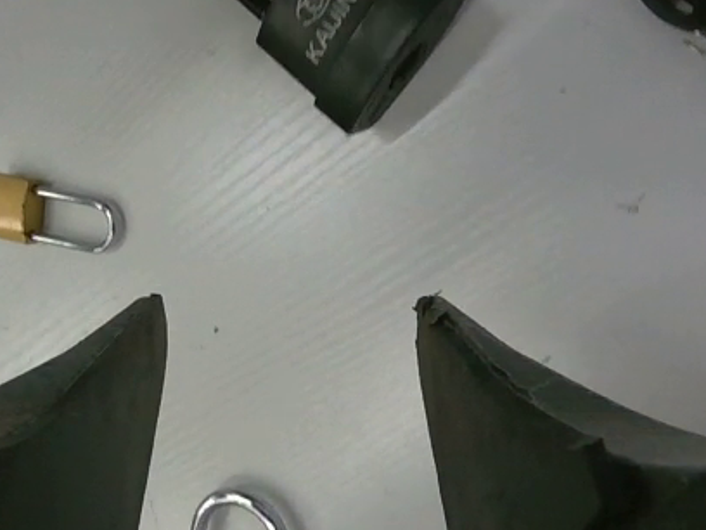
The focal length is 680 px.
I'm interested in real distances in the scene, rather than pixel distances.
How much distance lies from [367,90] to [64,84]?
15.6 cm

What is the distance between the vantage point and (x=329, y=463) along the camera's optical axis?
25.9 cm

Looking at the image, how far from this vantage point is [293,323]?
0.26 meters

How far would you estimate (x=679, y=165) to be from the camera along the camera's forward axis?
20.2 centimetres

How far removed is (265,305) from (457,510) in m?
0.15

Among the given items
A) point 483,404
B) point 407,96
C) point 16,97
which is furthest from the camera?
point 16,97

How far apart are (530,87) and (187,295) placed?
153 millimetres

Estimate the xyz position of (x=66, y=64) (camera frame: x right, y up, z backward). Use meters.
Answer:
(-0.126, 0.088, -0.284)

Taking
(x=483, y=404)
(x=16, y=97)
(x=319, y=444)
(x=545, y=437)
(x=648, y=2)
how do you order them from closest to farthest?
1. (x=545, y=437)
2. (x=483, y=404)
3. (x=648, y=2)
4. (x=319, y=444)
5. (x=16, y=97)

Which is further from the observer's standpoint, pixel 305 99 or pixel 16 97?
pixel 16 97

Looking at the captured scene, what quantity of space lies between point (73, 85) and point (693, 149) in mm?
240

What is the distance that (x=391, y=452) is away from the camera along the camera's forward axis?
0.25 m

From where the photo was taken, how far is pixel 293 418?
26.2cm

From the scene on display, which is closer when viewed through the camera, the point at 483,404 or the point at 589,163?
the point at 483,404

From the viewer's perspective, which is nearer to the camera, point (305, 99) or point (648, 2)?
point (648, 2)

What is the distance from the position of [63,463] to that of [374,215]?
169mm

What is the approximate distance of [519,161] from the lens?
0.22 meters

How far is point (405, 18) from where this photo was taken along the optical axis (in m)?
0.20

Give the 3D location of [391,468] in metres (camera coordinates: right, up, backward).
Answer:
(0.014, -0.073, -0.249)

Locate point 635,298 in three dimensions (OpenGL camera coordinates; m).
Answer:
(0.085, -0.010, -0.211)

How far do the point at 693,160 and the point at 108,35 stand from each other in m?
0.22

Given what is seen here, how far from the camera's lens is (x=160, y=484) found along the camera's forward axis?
0.958 feet

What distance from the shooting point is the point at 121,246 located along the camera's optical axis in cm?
28.4
